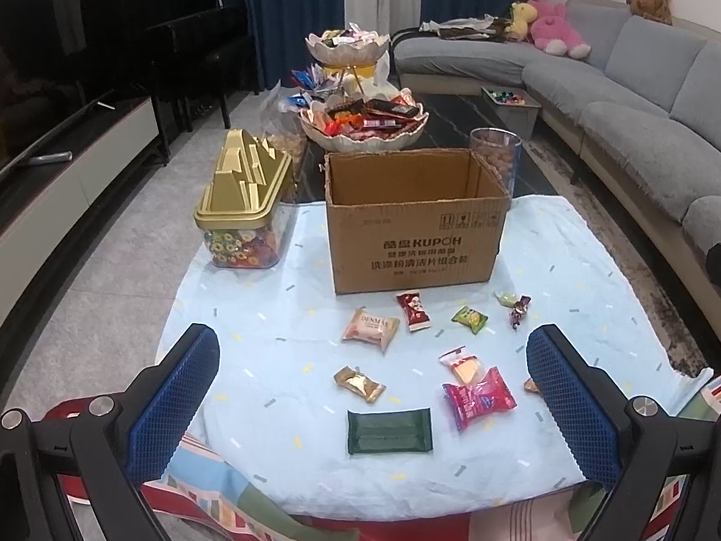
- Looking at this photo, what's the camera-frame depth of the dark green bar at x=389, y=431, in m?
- Somewhere near 0.358 m.
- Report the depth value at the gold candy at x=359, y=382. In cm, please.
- About 40.8 cm.
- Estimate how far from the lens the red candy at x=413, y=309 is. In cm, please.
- Approximately 48.7 cm.
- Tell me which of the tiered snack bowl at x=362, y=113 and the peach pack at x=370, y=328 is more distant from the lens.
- The tiered snack bowl, it's more distant.
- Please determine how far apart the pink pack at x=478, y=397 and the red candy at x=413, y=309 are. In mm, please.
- 155 mm or so.
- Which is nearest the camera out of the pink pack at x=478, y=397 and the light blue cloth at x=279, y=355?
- Going with the pink pack.
